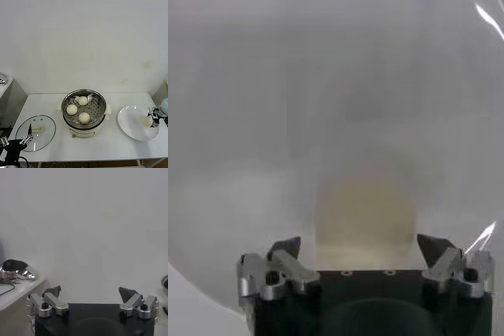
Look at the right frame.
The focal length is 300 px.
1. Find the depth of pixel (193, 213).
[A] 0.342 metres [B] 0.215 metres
[B] 0.215 metres
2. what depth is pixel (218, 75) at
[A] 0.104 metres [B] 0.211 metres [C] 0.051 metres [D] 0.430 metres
[B] 0.211 metres
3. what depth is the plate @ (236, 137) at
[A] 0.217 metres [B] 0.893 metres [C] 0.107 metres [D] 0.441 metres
[A] 0.217 metres
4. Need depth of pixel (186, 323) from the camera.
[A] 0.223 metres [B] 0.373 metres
[A] 0.223 metres
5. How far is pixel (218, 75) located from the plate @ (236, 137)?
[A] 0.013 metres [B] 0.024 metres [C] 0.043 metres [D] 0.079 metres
[C] 0.043 metres
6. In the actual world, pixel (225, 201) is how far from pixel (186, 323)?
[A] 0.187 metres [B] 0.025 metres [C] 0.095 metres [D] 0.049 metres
[C] 0.095 metres
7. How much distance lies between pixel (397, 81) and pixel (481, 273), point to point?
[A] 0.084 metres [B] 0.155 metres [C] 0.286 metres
[B] 0.155 metres
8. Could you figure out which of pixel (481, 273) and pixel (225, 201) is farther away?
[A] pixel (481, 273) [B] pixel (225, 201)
[B] pixel (225, 201)
